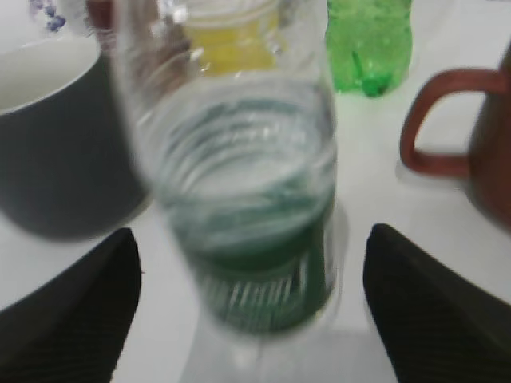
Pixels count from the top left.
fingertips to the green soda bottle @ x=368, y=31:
173 millimeters
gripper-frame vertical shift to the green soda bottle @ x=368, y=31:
Up 55 millimeters
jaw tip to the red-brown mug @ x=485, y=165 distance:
107 millimeters
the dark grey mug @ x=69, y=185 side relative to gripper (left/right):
Left
